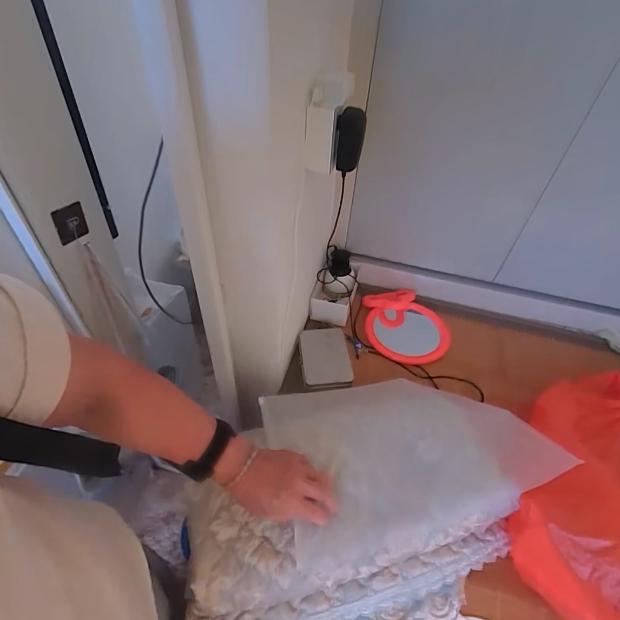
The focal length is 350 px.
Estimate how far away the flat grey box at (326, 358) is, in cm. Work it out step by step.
Opposite edges: (326, 328), (326, 386)
Real size ≈ 12.4 cm
Size in the image = 386 − 328 = 58 px
Distance from the camera = focal length × real size / size in the image = 350 × 12.4 / 58 = 74.8 cm
